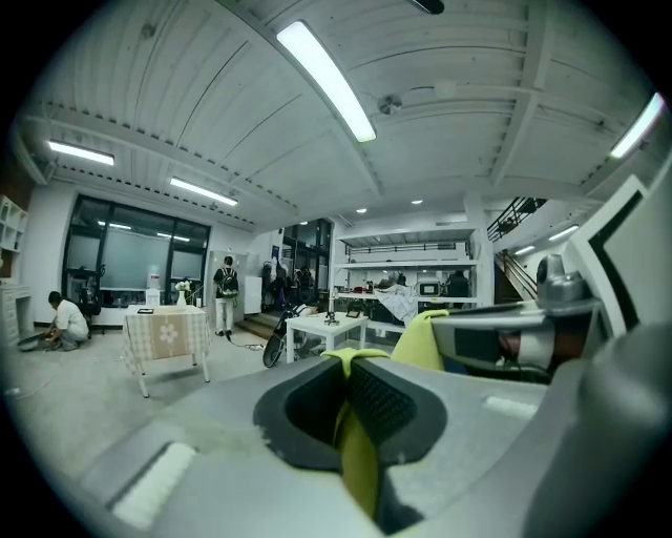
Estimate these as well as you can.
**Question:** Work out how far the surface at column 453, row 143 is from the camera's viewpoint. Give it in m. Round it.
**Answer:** The camera is 1.3 metres from the surface at column 453, row 143.

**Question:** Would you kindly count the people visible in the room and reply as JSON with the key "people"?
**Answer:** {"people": 2}

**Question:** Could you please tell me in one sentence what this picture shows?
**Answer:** A wide fisheye view shows a dark-tipped gripper holding a yellow-green cloth in a large white room with tables, shelves and people in the background.

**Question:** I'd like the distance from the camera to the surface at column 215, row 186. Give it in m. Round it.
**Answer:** The surface at column 215, row 186 sits about 2.3 metres away.

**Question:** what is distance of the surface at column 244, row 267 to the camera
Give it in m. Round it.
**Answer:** Estimated at 3.8 metres.

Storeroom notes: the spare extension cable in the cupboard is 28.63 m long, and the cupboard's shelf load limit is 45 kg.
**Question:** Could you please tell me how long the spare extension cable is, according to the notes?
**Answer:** 28.63 m

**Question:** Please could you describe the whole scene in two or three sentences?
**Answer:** The view is of a spacious indoor room with a white ribbed ceiling, long bright lights and large dark-framed windows on the left. A table with a checkered cloth and a flower design stands on the left, while a white table and shelving are near the middle, with a staircase to the right. In the foreground, a gripper with dark tips pinches a yellow-green cloth.

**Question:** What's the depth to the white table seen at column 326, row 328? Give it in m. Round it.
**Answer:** I'd say 1.3 metres.

